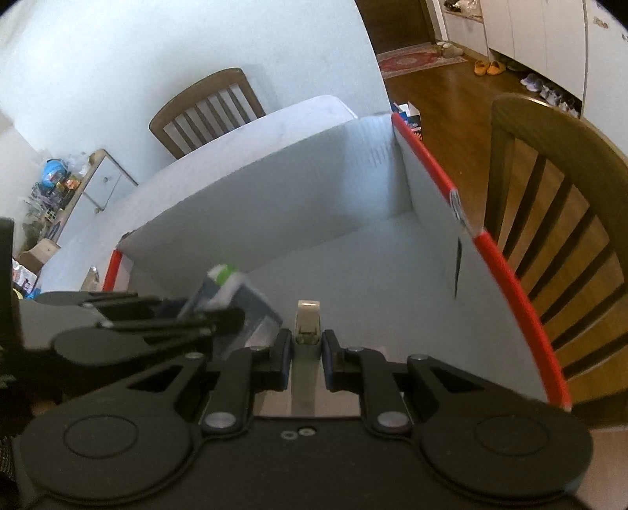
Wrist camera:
is the packet at (235, 299) behind the cream cap at (308, 314) depth-wise
Yes.
Looking at this photo, is the surface at (351, 212) or the surface at (296, 466) farther from where the picture was taken?
The surface at (351, 212).
i need the depth for the surface at (284, 143)
No need to be exact. Write numbers in words.
Forty-two centimetres.
From the surface at (520, 272), how far is the surface at (94, 329)? No need to be exact. Write numbers in words.
Fifty-nine centimetres.
Is the surface at (520, 272) nearer the camera than the surface at (94, 329) is?
No.
which is deeper the surface at (285, 347) or the surface at (434, 310)
The surface at (434, 310).
How far does the cream cap at (308, 314) sit from the packet at (235, 299)? No need to be exact. Write numbers in words.
Ten centimetres.
Length of the straight line joining the surface at (284, 143) and the surface at (285, 347)? No need to be exact. Write numbers in words.
Thirty-eight centimetres.
